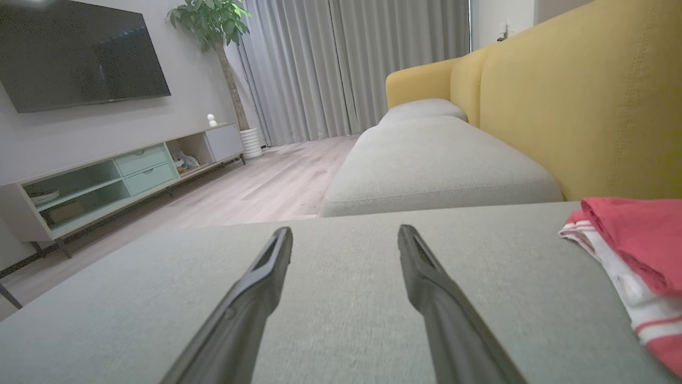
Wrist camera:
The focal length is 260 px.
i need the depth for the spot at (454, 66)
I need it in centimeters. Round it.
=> 224 centimeters
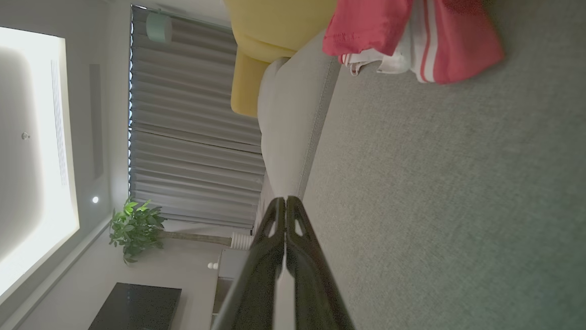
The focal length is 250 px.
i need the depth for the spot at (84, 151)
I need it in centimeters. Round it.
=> 299 centimeters
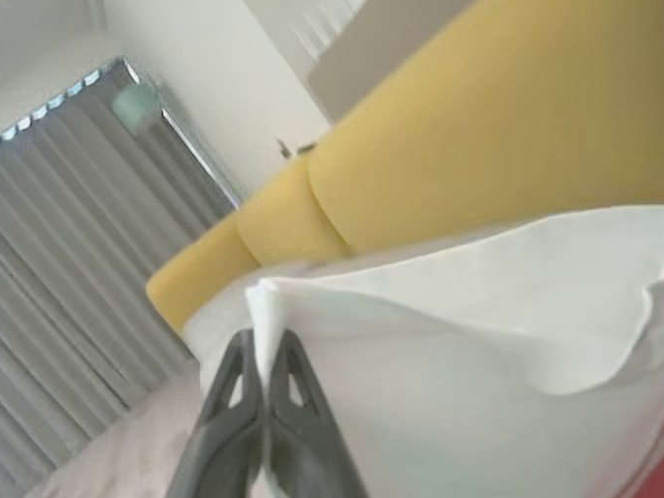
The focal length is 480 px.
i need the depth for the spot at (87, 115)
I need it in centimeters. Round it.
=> 332 centimeters
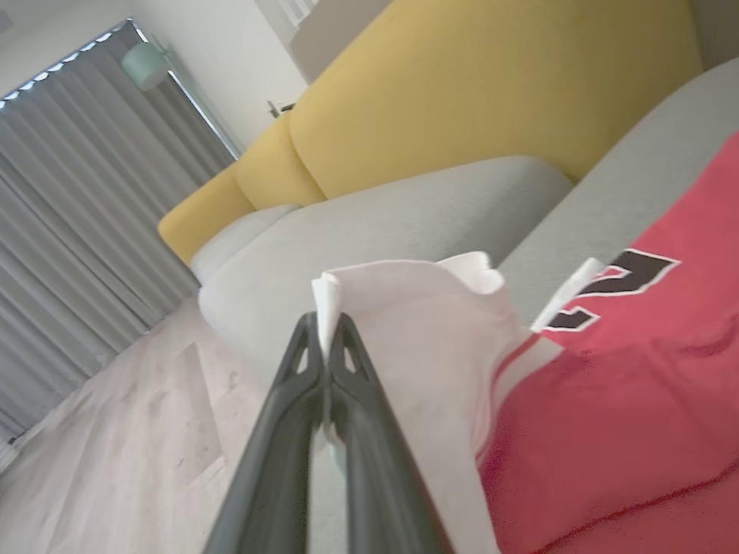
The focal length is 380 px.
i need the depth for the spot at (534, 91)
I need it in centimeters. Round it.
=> 63 centimeters
